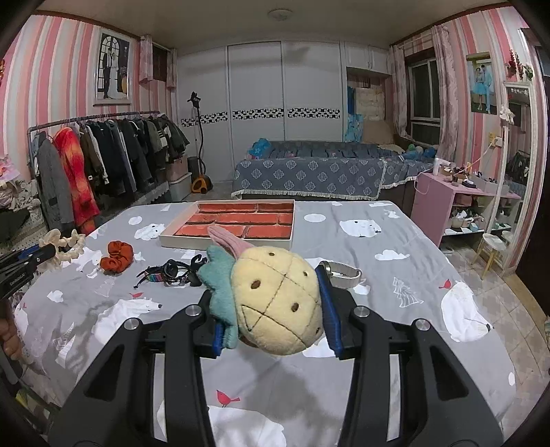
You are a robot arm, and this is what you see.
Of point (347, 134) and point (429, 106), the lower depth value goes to point (429, 106).
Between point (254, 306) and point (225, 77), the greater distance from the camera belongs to point (225, 77).
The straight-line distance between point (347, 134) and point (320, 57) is 1.49 m.
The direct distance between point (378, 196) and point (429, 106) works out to 2.07 m.
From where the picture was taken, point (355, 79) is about 3.07 m away.
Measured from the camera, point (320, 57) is 2.79 m away.
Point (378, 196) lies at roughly 1.74 m from the camera.
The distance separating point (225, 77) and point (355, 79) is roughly 2.34 m.
